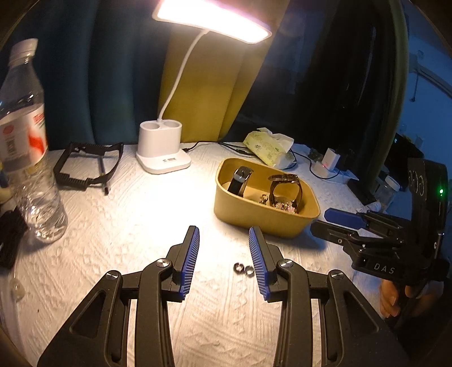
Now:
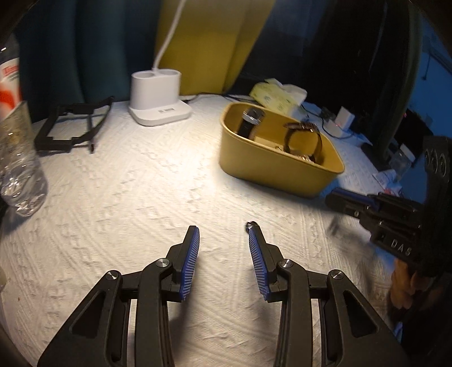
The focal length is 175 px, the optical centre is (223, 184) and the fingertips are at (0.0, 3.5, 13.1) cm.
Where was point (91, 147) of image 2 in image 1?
[105, 190]
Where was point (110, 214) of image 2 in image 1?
[127, 250]
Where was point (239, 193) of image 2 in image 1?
[229, 237]
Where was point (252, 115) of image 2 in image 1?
[241, 175]
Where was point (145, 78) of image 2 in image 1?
[151, 129]
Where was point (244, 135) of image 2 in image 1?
[234, 191]
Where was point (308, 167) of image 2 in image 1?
[286, 216]
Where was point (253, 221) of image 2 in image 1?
[240, 261]
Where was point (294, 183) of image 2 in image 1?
[275, 228]
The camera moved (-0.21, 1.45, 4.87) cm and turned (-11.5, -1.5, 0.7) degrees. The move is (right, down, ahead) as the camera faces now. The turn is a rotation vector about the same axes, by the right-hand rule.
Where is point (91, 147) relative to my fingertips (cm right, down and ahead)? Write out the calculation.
Same point in image 1: (105, 190)
Lens distortion: too large to triangulate
Depth ≈ 17.6 cm
Right of the camera ≈ -17.3 cm
Down from the camera ≈ -4.8 cm
From the fingertips = (right, down, depth) − fingertips = (-17.3, -4.8, 17.6) − (0.0, 3.5, 13.1) = (-17.3, -8.3, 4.5) cm
Would closing now pinch that exact spot? no
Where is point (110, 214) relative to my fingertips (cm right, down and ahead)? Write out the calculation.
Same point in image 1: (127, 250)
Lens distortion: large, but it has little effect on this depth
Without the rotation = (127, 250) rotated by (11.5, 1.5, -0.7) degrees = (138, 213)
Shift in x = 138 − 110 = 28 px
Pixels from centre = 138 − 223 = -85 px
Depth = (focal length × move right − pixels from centre × move ahead) ÷ shift = (175 × (-0.21) − (-85) × 4.87) ÷ 28 = (-36.75 − (-413.95)) ÷ 28 = 377.2 ÷ 28 = 13.5 cm
Right of the camera ≈ -10.5 cm
Down from the camera ≈ 2.8 cm
From the fingertips = (right, down, depth) − fingertips = (-10.5, 2.8, 13.5) − (0.0, 3.5, 13.1) = (-10.5, -0.7, 0.4) cm
Would closing now pinch that exact spot? no
